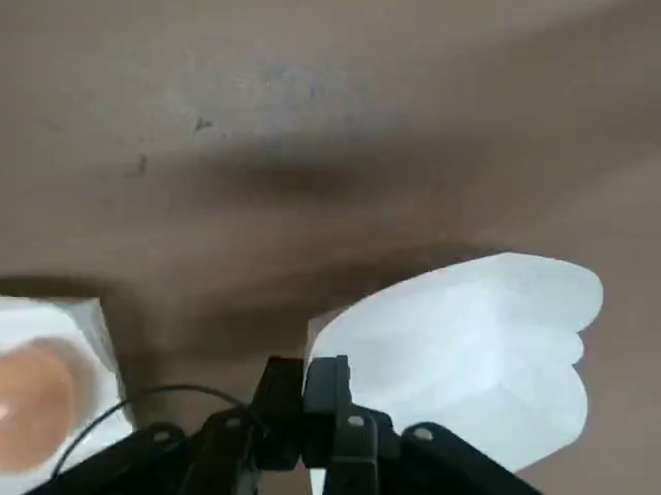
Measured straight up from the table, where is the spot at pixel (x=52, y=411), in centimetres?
2.8
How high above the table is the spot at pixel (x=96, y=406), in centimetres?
1.7
